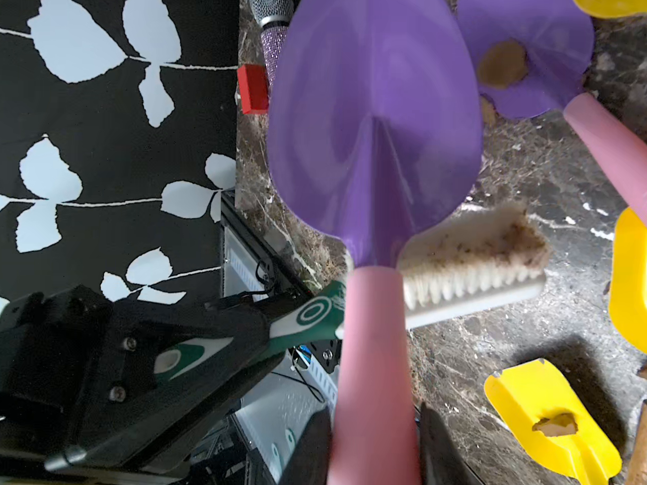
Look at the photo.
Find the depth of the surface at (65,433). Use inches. It's about 6.0 inches away.
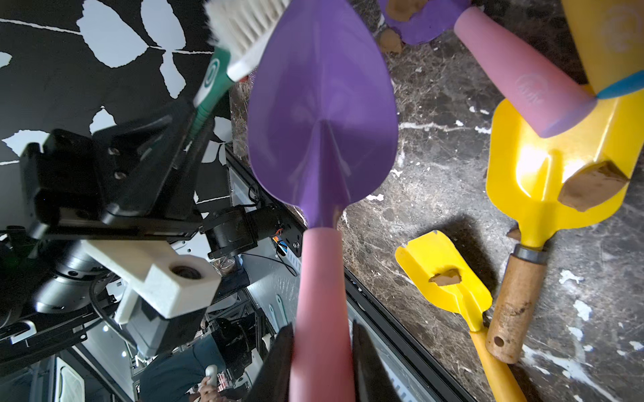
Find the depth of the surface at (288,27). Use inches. It's about 4.0 inches away.
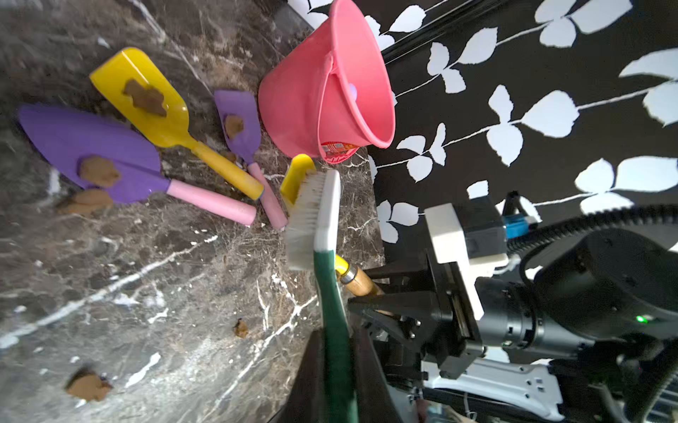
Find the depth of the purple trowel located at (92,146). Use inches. It's about 8.6 inches away.
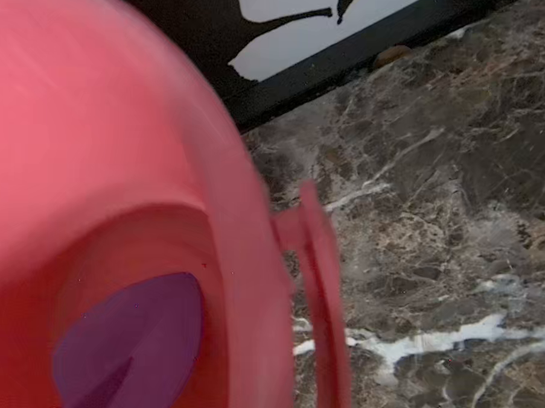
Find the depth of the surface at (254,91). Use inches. It's about 12.3 inches away.
